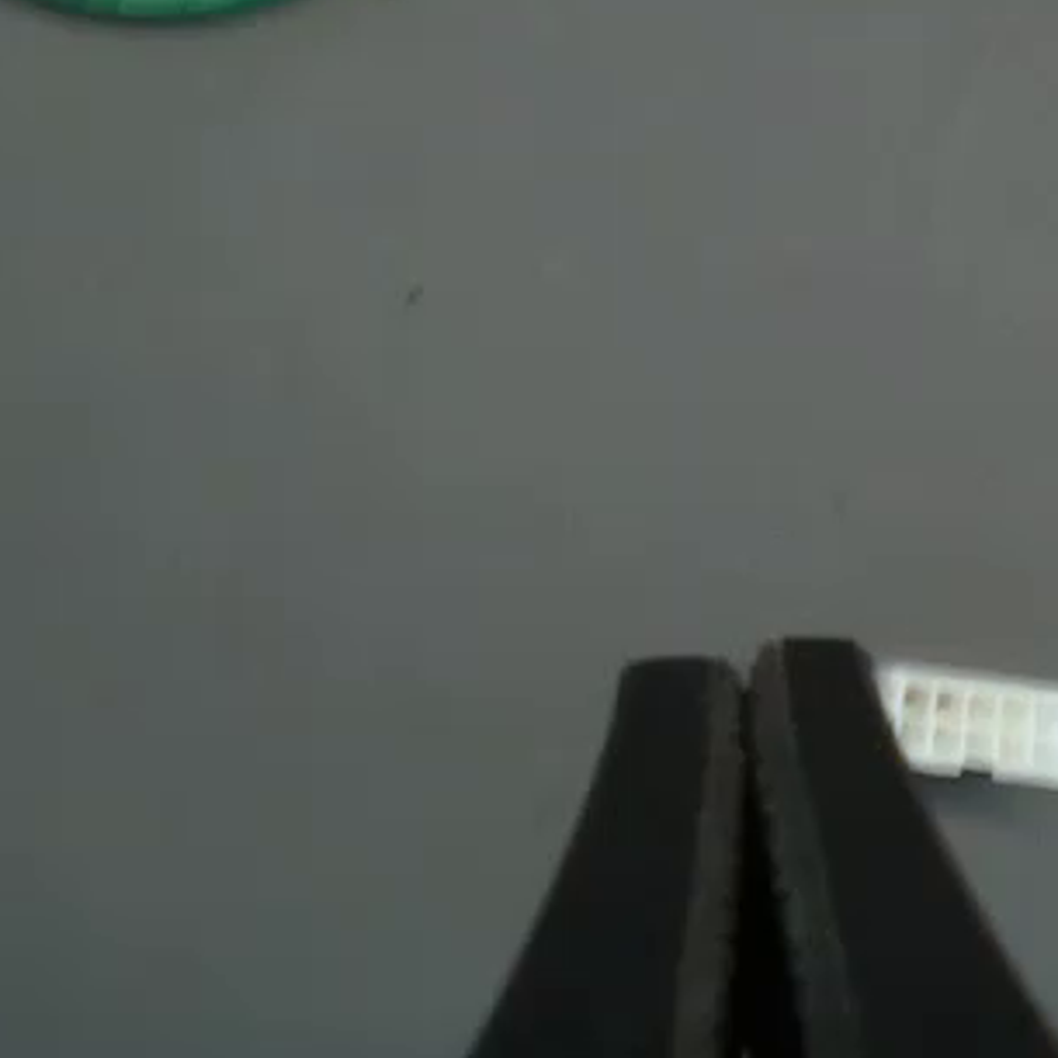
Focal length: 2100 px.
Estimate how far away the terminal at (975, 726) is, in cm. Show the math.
Real size ≈ 1.3 cm
Edge pixels: (970, 774), (981, 674)
Size in pixels = √((981 − 970)² + (774 − 674)²) = 101 px
Depth = focal length × real size / size in pixels = 2100 × 1.3 / 101 = 27.0 cm
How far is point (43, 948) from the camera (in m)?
0.27
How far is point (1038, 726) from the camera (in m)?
0.29
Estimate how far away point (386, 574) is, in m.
0.29
